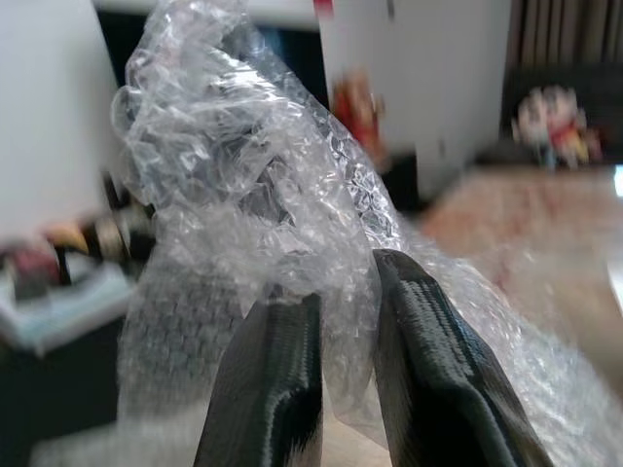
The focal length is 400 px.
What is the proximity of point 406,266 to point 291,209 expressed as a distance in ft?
0.099

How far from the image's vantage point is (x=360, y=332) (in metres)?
0.085

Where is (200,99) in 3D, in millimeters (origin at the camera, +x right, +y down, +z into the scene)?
(-29, -34, 103)

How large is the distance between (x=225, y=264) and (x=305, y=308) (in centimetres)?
3.3

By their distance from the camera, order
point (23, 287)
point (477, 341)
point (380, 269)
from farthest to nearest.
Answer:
point (23, 287)
point (380, 269)
point (477, 341)

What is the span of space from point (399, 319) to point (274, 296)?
24 mm

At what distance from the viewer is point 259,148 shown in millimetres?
101

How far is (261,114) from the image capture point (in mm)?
103

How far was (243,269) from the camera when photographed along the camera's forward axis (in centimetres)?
9.1

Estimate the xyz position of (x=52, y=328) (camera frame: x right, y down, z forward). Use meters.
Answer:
(-0.497, 0.187, 0.757)

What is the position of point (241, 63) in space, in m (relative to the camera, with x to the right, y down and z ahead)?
(-0.019, -0.046, 0.108)

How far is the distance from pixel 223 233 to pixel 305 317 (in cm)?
3.9

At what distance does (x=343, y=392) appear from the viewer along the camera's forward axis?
0.091 meters

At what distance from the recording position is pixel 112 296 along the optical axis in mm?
835

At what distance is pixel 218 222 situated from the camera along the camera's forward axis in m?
0.100

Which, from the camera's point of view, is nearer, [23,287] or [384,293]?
[384,293]

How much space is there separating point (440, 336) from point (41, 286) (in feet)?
3.063

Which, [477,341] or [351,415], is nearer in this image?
[477,341]

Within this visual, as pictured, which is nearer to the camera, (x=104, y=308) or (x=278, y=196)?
(x=278, y=196)

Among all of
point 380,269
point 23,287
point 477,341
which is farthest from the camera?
point 23,287

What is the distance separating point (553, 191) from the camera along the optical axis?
0.792 meters

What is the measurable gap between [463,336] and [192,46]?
0.096m

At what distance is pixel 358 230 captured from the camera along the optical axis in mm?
94
